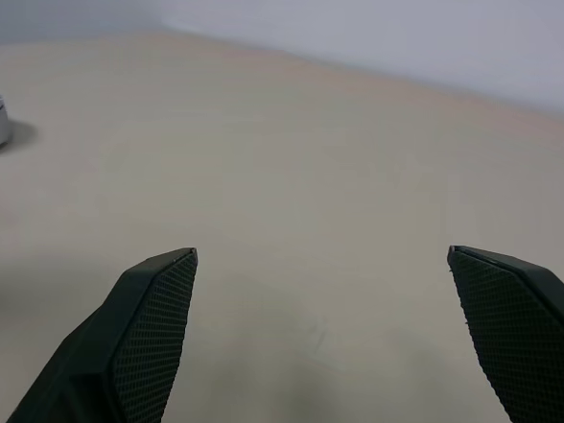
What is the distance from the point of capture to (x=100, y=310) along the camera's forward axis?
0.220 feet

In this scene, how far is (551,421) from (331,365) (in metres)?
0.098

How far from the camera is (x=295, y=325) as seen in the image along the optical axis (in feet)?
0.554

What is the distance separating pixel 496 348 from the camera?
0.080 m

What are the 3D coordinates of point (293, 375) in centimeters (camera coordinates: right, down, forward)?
(0.4, 6.5, 14.8)

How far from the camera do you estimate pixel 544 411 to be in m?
0.065

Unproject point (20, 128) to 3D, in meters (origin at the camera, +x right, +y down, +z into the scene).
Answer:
(-0.234, -0.075, 0.337)

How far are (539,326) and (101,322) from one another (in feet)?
0.253

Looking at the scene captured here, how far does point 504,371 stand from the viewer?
0.077m

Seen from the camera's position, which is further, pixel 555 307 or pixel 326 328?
pixel 326 328

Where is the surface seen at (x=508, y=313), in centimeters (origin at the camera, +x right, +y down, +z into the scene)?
(4.6, 2.1, 7.6)

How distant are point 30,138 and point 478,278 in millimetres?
358

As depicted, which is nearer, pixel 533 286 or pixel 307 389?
pixel 533 286

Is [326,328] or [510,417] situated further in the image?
[326,328]

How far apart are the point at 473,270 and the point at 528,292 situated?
0.019 meters

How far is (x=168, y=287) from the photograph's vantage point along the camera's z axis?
0.081 metres

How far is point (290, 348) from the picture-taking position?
15.9cm

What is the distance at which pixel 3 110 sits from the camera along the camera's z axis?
0.299 m

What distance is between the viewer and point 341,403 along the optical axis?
0.456 feet
